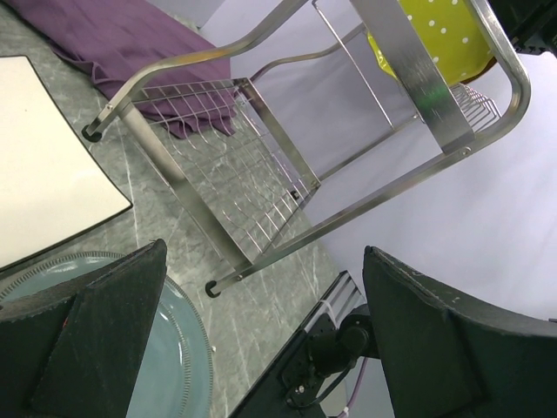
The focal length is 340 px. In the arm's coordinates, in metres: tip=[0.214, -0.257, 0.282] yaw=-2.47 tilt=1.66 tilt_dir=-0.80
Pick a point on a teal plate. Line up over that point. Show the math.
Teal plate: pixel (175, 378)
Spot straight below the gripper: (25, 391)
Gap right in the image ≈ 0.117 m
Gap up in the image ≈ 0.038 m
Image right, in the arm's axes = (cos(yaw), sin(yaw)) = (cos(-2.47), sin(-2.47)) = (-0.783, -0.622)
Image up, in the arm's axes = (-sin(yaw), cos(yaw)) = (0.622, -0.783)
Move = gap right × image right + gap up × image up = 0.117 × (-0.783, -0.622) + 0.038 × (0.622, -0.783) = (-0.068, -0.103) m
Target = tip + move = (0.214, -0.257) + (-0.068, -0.103) = (0.146, -0.360) m
Distance to move = √((-0.068)² + (-0.103)²) = 0.123 m
Lined up before moving (within 0.02 m)? 0.123 ≥ 0.02, so no
